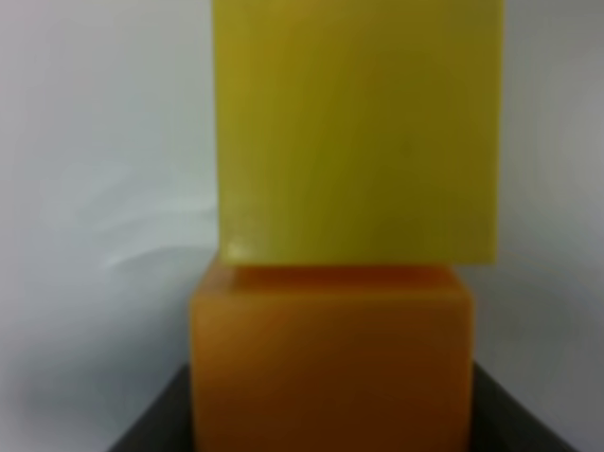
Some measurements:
Distance of the loose yellow block seen at (359, 119) from the lens?
[A] 0.06 m [B] 0.10 m
B
Which of these is closer to the viewer: the loose orange block seen at (331, 379) or the spot at (603, 305)?
[A] the spot at (603, 305) [B] the loose orange block seen at (331, 379)
B
Give me the range from the camera to the spot at (601, 197).
[A] 0.23 m [B] 0.13 m
B
i need the depth for the spot at (408, 354)
[A] 0.10 m [B] 0.05 m
A
i need the depth for the spot at (338, 76)
[A] 0.05 m [B] 0.18 m [C] 0.09 m
C
